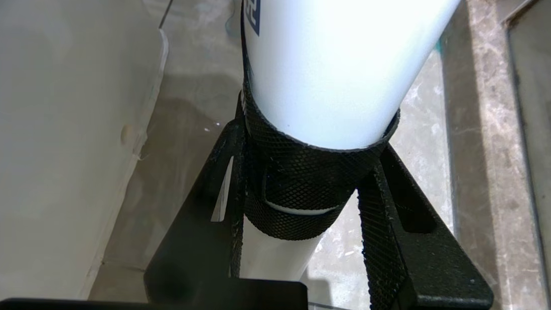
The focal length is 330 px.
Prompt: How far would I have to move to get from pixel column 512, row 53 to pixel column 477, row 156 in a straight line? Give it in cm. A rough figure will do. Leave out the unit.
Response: 14

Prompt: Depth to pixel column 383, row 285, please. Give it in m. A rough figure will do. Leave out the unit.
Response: 0.08

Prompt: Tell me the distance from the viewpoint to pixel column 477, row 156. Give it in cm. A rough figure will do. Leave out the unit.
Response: 32

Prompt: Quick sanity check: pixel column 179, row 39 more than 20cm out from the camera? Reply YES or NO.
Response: YES

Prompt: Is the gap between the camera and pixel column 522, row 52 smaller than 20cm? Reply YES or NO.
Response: NO

